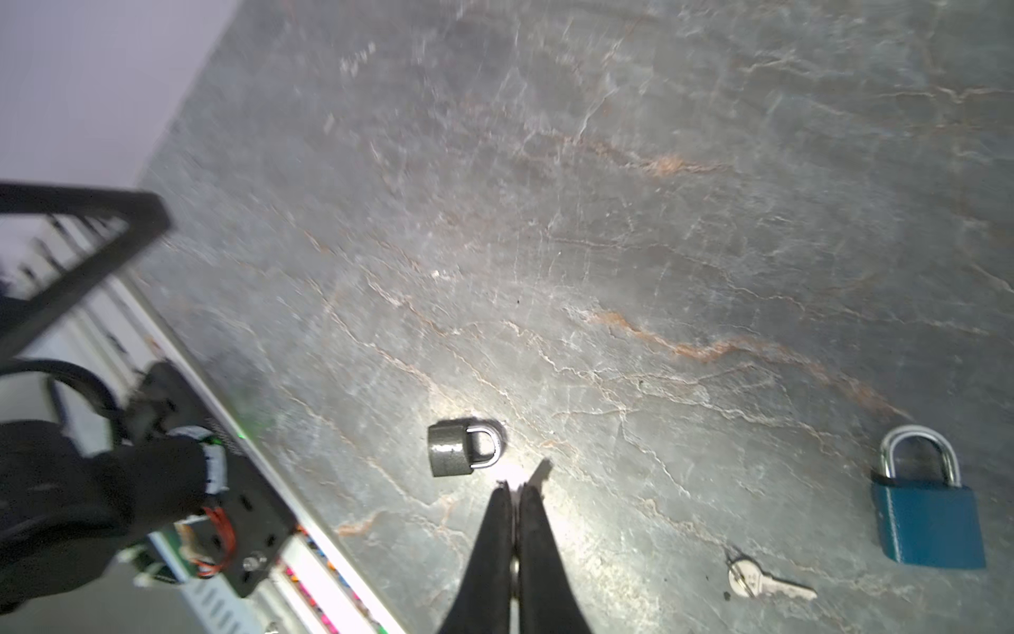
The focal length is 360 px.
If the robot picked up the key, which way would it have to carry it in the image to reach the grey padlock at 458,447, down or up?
up
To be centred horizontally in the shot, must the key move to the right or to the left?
left
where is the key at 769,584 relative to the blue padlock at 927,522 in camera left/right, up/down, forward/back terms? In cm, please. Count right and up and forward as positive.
-6.1, -4.7, +2.5
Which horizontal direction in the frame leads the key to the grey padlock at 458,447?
left
